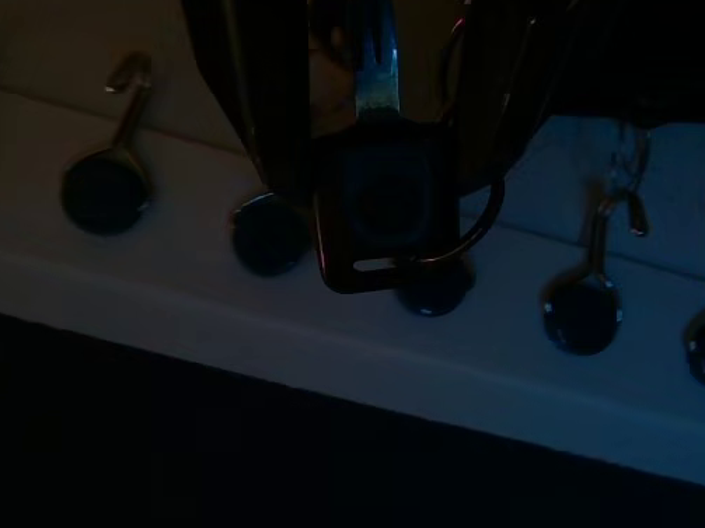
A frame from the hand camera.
The spot at pixel (x=704, y=247) has a depth from the camera of 147 millimetres.
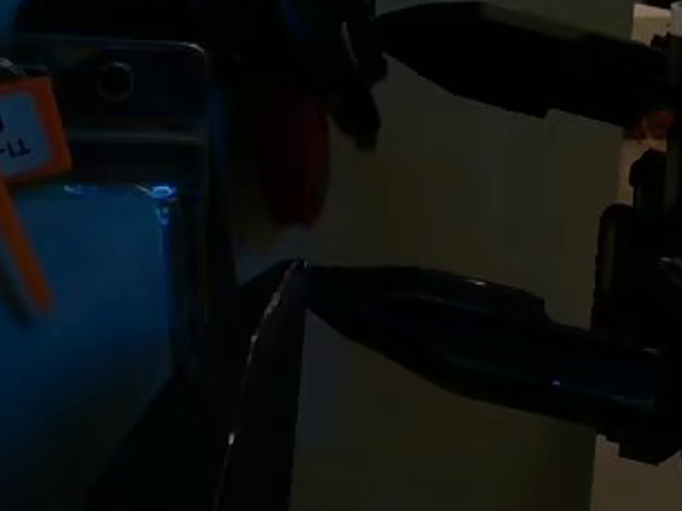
The spot at pixel (x=201, y=378) has a depth from the camera of 84 millimetres.
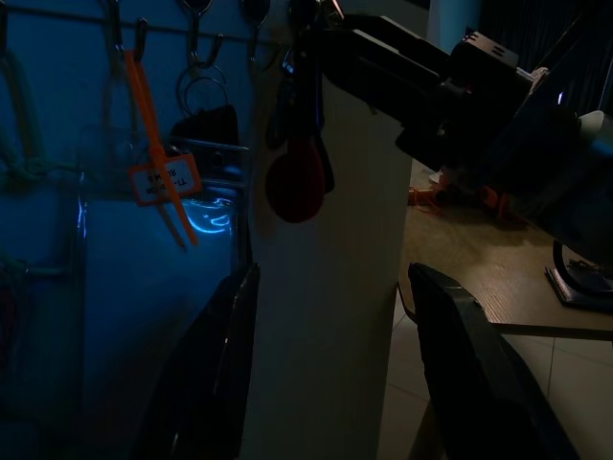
The spot at pixel (x=542, y=426) has a depth from the camera of 60 millimetres.
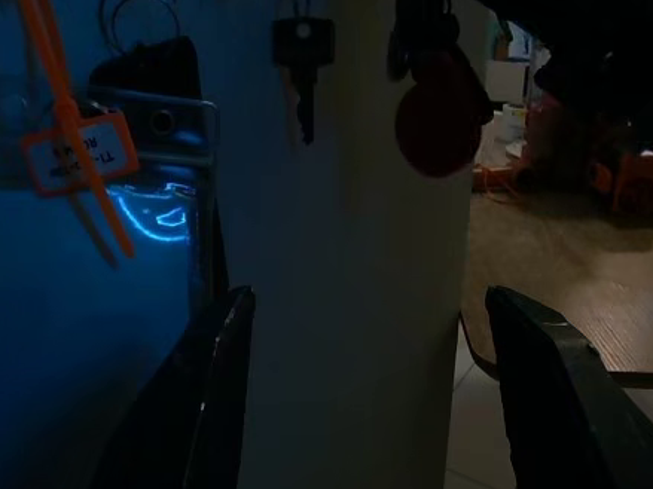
The spot at pixel (x=180, y=372) has a depth from the camera of 81 millimetres.
